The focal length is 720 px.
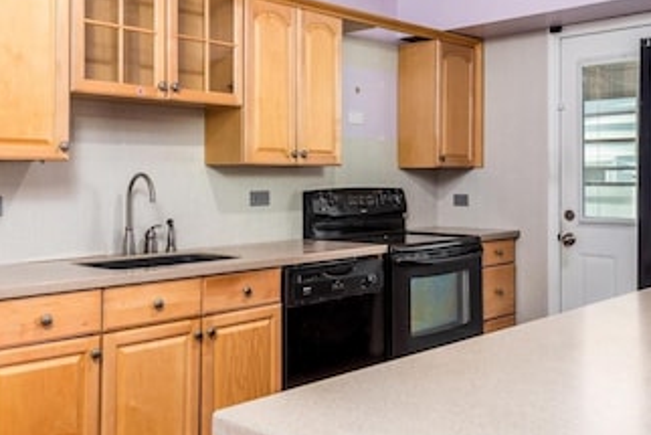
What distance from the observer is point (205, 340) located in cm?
279

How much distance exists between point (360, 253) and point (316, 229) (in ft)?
1.72

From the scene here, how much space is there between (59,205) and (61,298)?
2.28ft

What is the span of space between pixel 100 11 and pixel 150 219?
3.05 feet

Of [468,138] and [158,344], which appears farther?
[468,138]

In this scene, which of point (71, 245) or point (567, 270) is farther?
point (567, 270)

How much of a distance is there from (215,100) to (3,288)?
46.8 inches

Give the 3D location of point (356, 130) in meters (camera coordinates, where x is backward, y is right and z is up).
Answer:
(-4.21, 0.19, 0.51)

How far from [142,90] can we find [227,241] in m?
0.96

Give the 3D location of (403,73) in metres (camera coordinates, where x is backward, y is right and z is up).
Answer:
(-4.33, 0.48, 0.88)

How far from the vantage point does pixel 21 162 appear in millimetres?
2907

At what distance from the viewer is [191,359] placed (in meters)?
2.76

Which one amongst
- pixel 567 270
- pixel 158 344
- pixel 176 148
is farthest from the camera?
pixel 567 270

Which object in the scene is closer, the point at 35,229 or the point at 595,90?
the point at 35,229

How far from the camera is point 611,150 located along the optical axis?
382 cm

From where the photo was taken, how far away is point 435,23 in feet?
14.0

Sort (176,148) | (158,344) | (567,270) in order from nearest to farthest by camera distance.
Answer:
(158,344), (176,148), (567,270)

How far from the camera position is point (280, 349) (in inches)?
120

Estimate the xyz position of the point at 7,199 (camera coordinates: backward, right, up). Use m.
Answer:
(-2.88, -1.19, 0.08)

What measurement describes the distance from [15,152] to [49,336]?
25.9 inches

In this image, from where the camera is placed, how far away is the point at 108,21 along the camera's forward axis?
2.84m

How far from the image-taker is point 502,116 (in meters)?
4.35

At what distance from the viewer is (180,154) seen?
340cm
